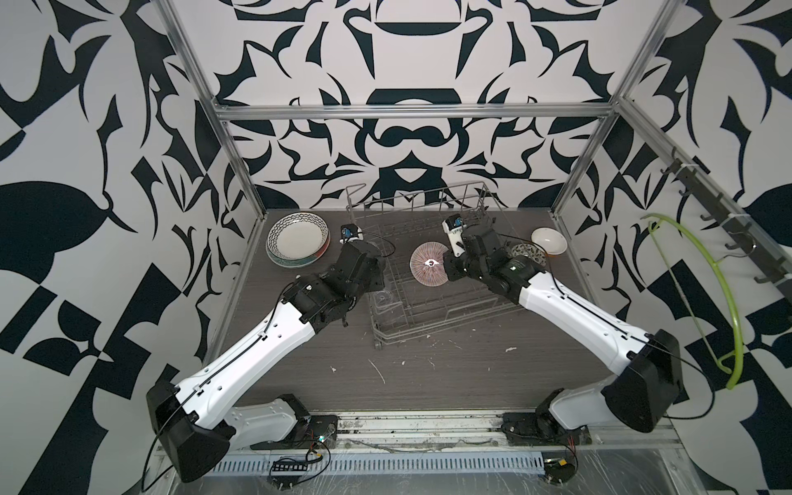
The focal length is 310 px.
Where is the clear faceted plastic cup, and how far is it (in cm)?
(383, 311), 73.4 cm
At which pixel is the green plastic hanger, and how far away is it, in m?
(651, 225), 0.801 m
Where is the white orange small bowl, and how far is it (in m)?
(550, 241), 1.104 m
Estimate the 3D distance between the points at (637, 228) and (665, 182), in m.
0.14
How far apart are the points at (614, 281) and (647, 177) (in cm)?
31.9
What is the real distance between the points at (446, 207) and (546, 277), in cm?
76.0
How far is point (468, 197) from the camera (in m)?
1.13
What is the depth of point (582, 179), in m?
1.13
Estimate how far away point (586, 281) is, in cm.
109.2
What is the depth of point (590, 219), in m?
1.09
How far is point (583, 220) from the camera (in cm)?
111.9
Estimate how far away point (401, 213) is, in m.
1.11
